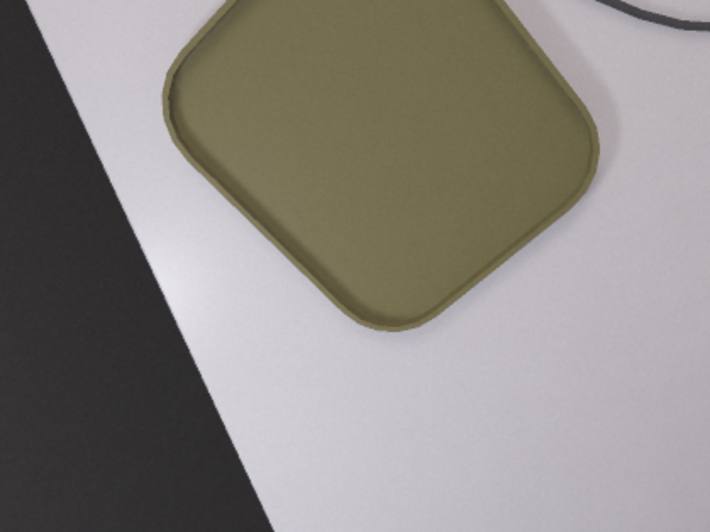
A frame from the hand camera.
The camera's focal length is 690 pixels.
distance from point (136, 44) to the tray seen at (380, 112) is roughly 13.1 cm
From the lens, the tray seen at (380, 112) is about 37.2 cm away.
Point (478, 2) is at a depth of 35.1 cm.
Looking at point (51, 478) and point (404, 487), the camera sits closer to point (404, 487).
Point (429, 478) sits deeper in the scene than point (136, 44), by 8.8 cm.
Judging by eye, point (39, 58) is 88.0 cm from the camera.
The distance separating point (368, 124) and point (51, 478) is roughly 50.2 cm.
Judging by eye, point (368, 124) is 37.5 cm from the camera.
